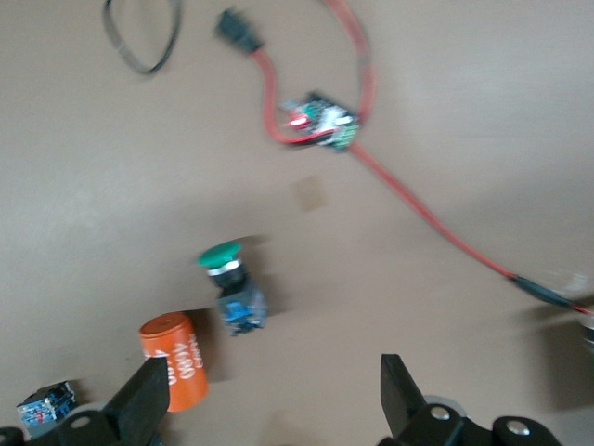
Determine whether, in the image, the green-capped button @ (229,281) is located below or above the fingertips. The green-capped button @ (229,281) appears above the fingertips in the image.
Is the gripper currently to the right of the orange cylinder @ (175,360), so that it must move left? Yes
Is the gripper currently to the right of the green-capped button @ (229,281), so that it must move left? Yes
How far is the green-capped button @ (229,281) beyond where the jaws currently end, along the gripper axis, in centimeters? Close to 14.7 cm.
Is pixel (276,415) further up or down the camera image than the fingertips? In the camera image, pixel (276,415) appears further down.
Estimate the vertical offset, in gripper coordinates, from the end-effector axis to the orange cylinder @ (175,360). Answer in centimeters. Move 7.1 cm down.
